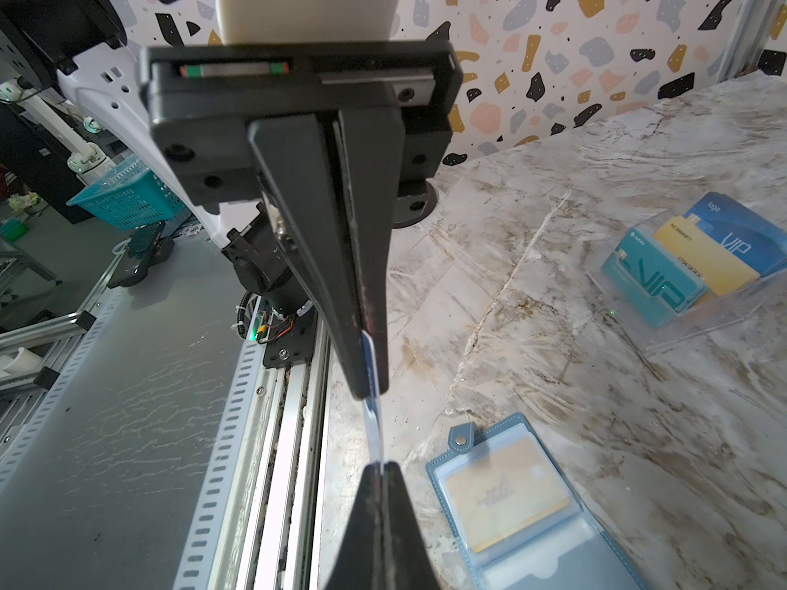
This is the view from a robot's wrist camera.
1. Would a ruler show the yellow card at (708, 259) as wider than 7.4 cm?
no
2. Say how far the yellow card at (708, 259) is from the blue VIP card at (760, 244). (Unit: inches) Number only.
1.4
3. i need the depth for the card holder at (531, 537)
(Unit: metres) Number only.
0.255
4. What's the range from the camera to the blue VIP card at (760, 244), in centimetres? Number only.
28.5
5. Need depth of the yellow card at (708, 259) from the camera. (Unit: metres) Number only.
0.299
